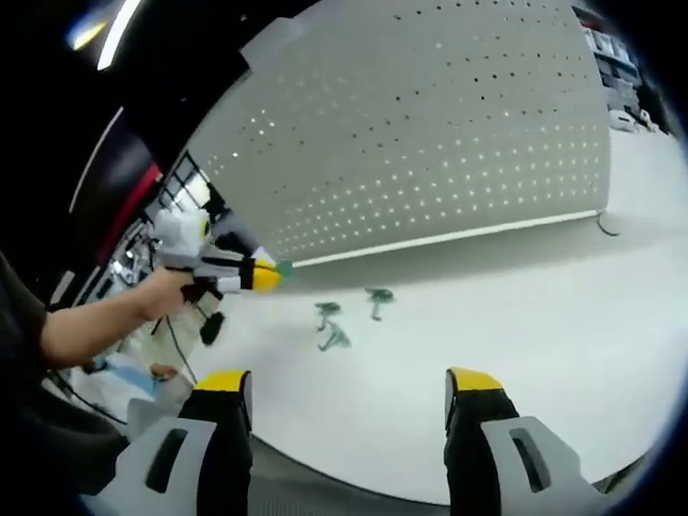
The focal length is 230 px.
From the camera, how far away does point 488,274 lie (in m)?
0.26

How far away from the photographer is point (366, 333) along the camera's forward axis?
0.30m

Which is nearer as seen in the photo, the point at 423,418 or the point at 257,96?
the point at 423,418

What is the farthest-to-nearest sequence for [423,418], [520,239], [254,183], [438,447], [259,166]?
[254,183] > [259,166] > [520,239] > [423,418] > [438,447]

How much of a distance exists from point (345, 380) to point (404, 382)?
76 mm

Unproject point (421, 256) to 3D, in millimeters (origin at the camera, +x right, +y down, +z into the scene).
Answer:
(119, -16, 353)

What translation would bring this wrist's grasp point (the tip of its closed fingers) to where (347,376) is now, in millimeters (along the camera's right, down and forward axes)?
(-12, 84, 135)

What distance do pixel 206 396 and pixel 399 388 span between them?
206 mm

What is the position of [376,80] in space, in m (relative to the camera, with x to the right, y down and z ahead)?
(0.035, -0.225, 0.206)

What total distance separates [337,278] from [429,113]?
0.31 metres

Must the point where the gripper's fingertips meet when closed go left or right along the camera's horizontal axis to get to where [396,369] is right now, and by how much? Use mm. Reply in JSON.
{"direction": "right", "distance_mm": 44}

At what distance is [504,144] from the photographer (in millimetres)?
211

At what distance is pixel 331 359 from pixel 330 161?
11.13 inches

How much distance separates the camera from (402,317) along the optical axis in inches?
11.40

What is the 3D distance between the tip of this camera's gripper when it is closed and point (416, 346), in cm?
14.6

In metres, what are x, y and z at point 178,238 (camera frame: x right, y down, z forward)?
(-0.210, -0.035, 0.225)

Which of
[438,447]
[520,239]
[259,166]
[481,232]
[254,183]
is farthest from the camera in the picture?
[254,183]

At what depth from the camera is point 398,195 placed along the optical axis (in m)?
0.32

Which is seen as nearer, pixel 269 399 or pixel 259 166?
pixel 269 399

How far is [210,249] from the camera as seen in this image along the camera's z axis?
0.30m

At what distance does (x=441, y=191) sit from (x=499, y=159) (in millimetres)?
101

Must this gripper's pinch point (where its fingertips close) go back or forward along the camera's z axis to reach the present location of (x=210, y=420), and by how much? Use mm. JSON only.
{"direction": "back", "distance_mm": 71}

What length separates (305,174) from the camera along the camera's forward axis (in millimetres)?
339

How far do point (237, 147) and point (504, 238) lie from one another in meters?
0.47

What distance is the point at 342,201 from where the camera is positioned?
360mm

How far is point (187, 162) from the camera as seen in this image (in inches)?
151.54
